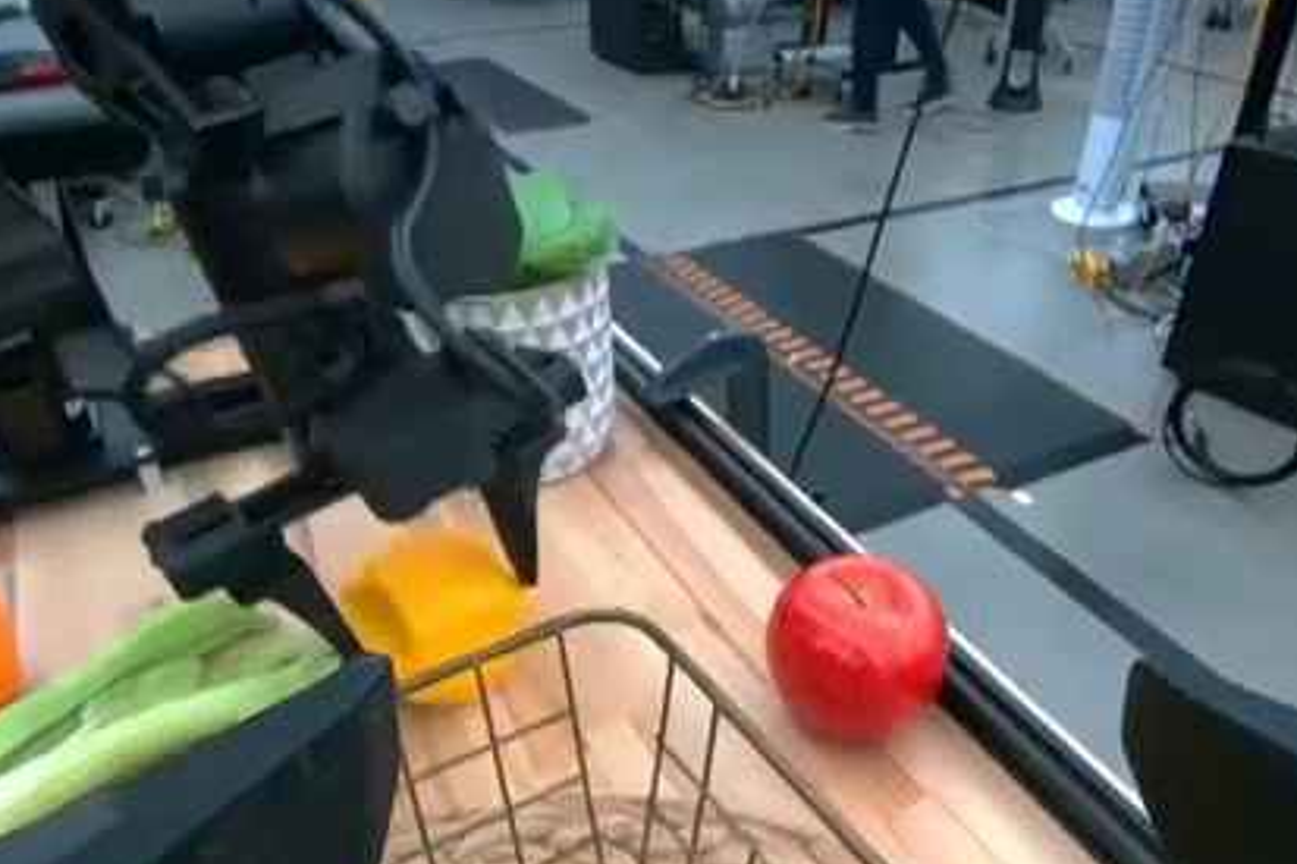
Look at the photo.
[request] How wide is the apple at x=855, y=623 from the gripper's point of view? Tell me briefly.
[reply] Around 7.7cm, I'd say.
